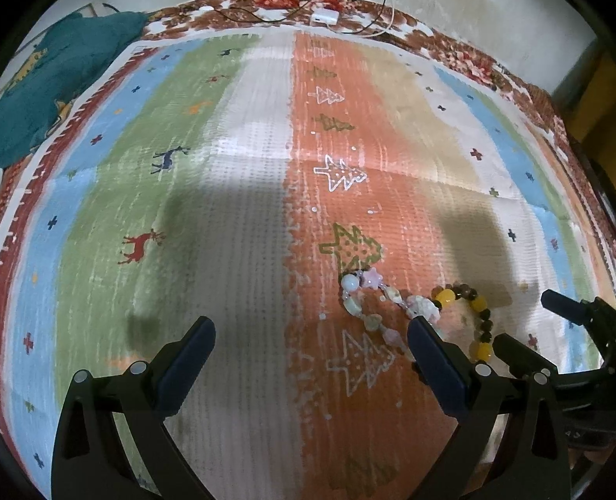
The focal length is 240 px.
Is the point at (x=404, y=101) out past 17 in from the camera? no
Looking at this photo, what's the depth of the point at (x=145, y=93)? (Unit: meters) 0.212 m
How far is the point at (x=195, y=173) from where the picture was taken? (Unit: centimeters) 16.3 cm
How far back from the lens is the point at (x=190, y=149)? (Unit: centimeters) 17.2 cm
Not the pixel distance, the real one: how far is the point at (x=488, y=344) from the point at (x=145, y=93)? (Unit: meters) 0.456 m
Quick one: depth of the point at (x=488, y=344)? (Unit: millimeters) 133 mm
